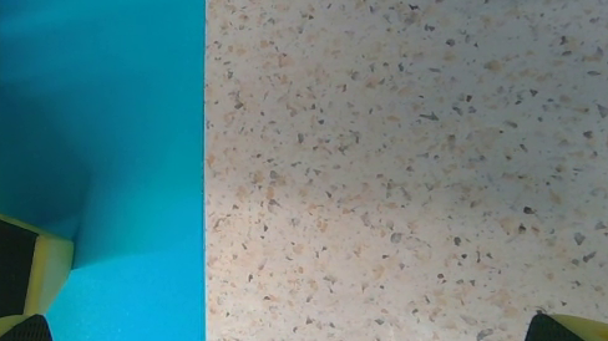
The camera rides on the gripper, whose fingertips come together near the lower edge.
> Which way is the blue paper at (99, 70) from the gripper, left or right?
left
> In the gripper frame, how far must I translate up or down so I'm aligned with the blue paper? (in inches) Leave out the unit. Positive means down.
-0.7
